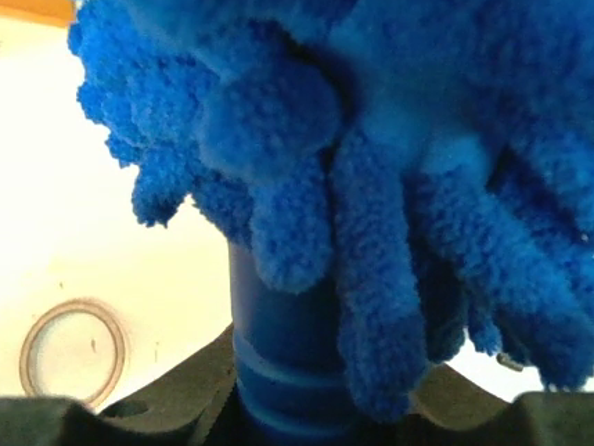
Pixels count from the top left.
1. How much distance separates the camera from the spot at pixel (x=197, y=216)?
478mm
2. Between the spot at pixel (x=197, y=216) and the spot at pixel (x=39, y=273), what's the distance?
149mm
3. Depth reading at the spot at pixel (x=544, y=355)?
61mm
4. depth from camera for the spot at pixel (x=39, y=273)
485mm
5. For this image, is the camera closer to the spot at pixel (x=262, y=11) or not, when compared with the spot at pixel (x=56, y=225)? Yes or no?
yes
6. Could you check if the spot at pixel (x=327, y=63) is closer to the camera than 90mm? Yes or no?
yes
7. Compute the depth of the spot at pixel (x=533, y=226) in camera coordinates.
62mm
8. Between the spot at pixel (x=533, y=226) and the spot at pixel (x=327, y=63), how far is it?
30mm
